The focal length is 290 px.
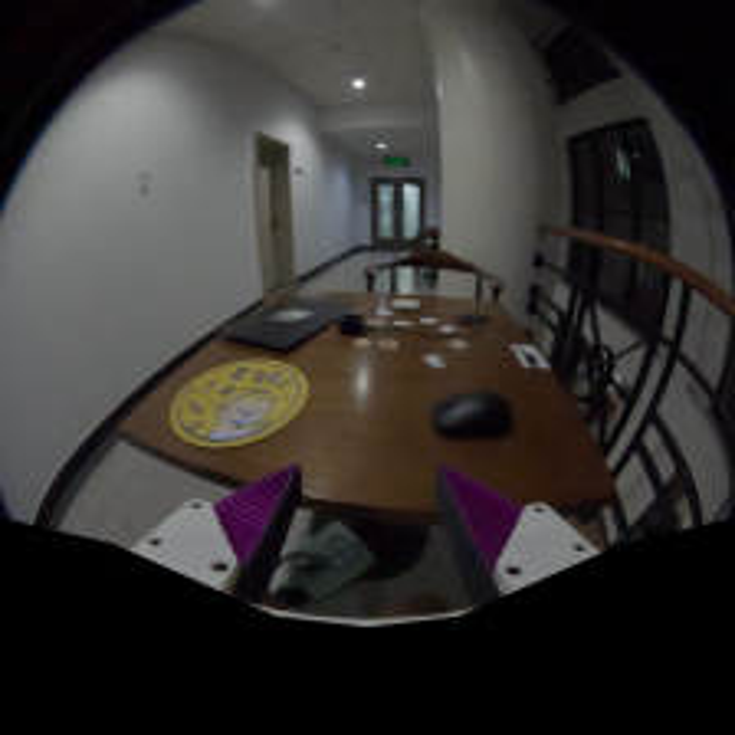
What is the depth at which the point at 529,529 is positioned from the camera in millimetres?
81

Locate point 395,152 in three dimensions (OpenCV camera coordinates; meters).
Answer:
(0.633, -4.954, 5.259)

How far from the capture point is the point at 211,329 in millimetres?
2344

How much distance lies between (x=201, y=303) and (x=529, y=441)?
2535mm

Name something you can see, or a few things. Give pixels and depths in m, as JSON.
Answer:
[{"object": "brown wooden table", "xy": [362, 395], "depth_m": 0.410}, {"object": "round yellow mat", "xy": [237, 401], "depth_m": 0.388}, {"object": "dark computer mouse", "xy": [474, 415], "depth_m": 0.323}]

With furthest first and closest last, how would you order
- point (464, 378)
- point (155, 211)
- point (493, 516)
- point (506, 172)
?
point (155, 211) > point (506, 172) > point (464, 378) > point (493, 516)

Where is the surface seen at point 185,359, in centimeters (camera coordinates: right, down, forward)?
(-151.2, -6.0, 203.2)

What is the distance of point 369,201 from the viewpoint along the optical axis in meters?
6.353

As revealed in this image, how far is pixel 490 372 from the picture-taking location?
458mm

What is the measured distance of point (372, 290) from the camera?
121.5 centimetres

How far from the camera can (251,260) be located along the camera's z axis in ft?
9.150

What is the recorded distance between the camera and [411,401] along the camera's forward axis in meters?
0.393

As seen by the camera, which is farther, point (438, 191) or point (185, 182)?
point (438, 191)

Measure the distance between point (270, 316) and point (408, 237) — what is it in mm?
6854

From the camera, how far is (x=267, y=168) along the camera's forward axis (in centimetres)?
296.4

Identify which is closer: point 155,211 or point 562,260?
point 155,211

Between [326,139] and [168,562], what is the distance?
5.608 meters

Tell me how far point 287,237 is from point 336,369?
3713 millimetres
